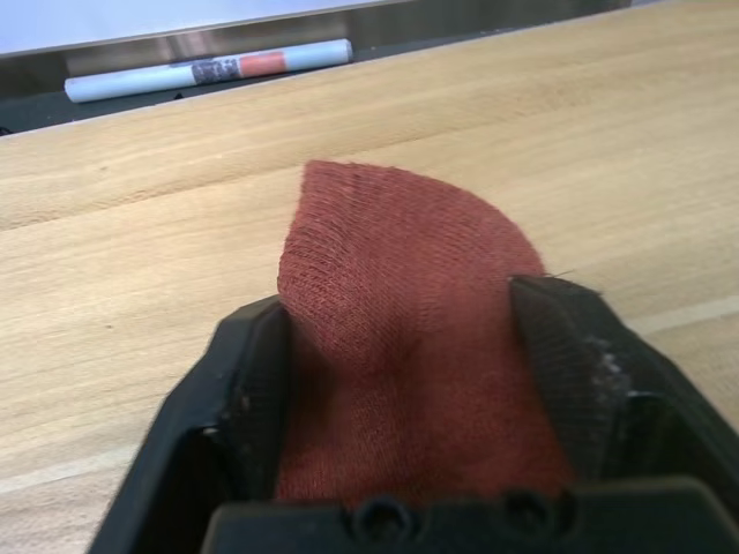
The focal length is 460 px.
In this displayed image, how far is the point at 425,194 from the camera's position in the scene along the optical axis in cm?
11.2

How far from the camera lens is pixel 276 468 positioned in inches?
3.33

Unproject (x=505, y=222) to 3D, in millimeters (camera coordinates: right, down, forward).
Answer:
(32, -13, 112)

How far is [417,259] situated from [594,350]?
0.146 ft

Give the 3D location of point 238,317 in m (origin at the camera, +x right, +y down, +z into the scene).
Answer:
(-0.025, 0.008, 0.085)

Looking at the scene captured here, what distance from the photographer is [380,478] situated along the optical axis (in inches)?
3.48

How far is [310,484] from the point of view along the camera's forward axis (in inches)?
3.48

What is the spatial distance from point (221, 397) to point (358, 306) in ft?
0.12

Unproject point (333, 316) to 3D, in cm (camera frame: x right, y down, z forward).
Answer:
(-0.8, 0.8, 9.4)

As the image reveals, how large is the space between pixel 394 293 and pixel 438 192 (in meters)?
0.03

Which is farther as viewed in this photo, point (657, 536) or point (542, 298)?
point (542, 298)

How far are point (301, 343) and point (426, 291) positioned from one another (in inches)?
1.15

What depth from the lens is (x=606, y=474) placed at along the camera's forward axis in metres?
0.07

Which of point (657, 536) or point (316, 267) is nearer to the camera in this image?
point (657, 536)

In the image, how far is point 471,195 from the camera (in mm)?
115

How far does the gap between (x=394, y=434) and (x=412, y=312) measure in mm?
25

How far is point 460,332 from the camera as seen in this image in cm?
10.0

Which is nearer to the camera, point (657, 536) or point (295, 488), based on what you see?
point (657, 536)

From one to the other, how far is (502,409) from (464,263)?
0.03m

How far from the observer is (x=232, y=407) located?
64mm

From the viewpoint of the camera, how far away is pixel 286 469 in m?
0.09
